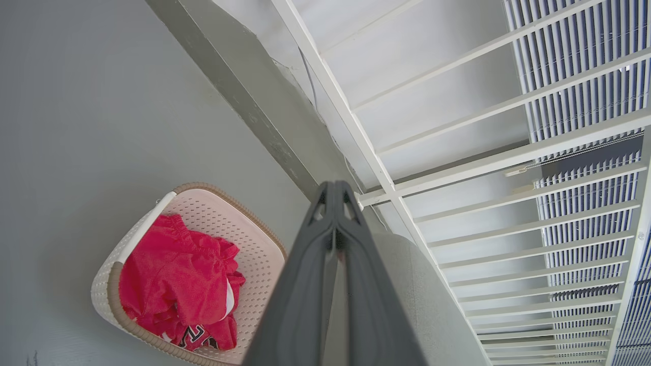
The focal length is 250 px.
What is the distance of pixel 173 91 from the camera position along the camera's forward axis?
0.546m

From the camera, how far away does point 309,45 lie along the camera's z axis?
0.679 meters

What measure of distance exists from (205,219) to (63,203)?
0.200 metres

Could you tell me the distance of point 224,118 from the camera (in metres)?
0.653

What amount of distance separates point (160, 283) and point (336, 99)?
0.629 meters

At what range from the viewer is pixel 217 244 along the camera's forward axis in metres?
0.467

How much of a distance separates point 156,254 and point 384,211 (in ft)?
3.476

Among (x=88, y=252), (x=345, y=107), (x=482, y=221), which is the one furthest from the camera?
(x=482, y=221)

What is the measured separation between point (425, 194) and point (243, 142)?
2.907 feet

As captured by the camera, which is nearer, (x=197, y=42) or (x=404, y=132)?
(x=197, y=42)

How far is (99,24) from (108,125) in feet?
0.687

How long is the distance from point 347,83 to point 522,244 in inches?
40.03

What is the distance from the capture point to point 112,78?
441mm

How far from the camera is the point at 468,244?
1.108 meters

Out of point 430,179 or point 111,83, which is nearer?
point 111,83

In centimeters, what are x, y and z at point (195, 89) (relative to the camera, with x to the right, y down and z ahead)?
(-31.6, -21.1, 60.1)

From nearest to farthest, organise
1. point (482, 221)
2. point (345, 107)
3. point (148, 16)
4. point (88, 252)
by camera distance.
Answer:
1. point (88, 252)
2. point (148, 16)
3. point (345, 107)
4. point (482, 221)

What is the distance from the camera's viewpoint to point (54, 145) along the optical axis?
0.344 metres

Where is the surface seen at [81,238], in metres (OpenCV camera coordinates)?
(-0.352, 0.092, 0.341)

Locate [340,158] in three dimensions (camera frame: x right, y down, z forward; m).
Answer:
(0.069, -0.072, 1.070)

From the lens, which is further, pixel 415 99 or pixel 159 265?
pixel 415 99

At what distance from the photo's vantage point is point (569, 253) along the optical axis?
0.979 meters

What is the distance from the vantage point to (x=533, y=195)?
0.861 m
